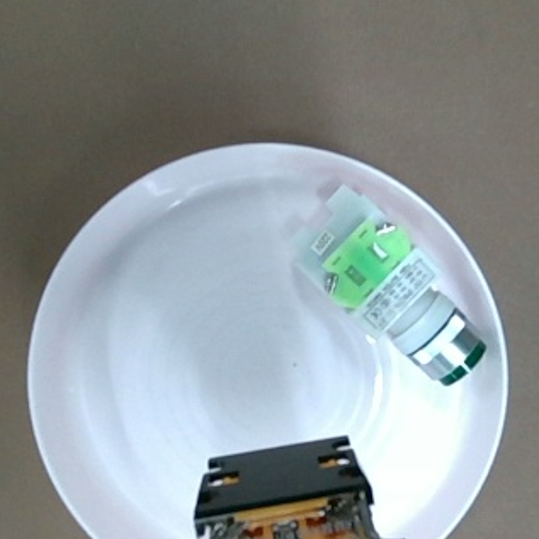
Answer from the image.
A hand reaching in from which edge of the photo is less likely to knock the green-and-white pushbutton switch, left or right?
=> Left.
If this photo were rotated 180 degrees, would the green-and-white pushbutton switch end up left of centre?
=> Yes.
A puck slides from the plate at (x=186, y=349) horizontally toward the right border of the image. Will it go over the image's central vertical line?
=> Yes.
